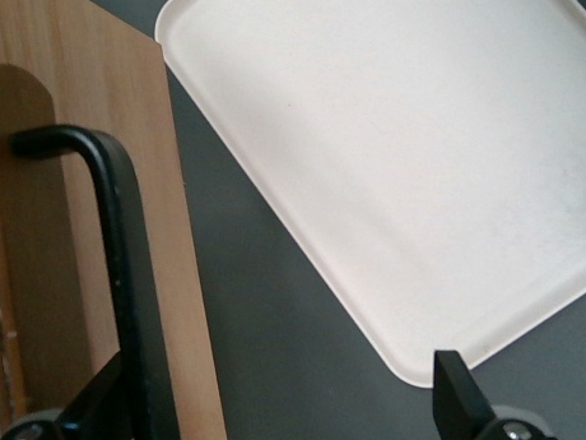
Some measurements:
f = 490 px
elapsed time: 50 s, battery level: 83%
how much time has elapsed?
50 seconds
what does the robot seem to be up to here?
it's hard to say for sure, but the gripper seems to be reaching near a wooden object with a black handle.
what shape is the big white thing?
it looks like a rectangle with rounded corners.
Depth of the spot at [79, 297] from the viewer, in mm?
165 mm
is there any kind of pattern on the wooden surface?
yes, it has a light brown wood grain.
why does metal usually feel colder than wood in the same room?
metal conducts heat away from your skin faster than wood does.
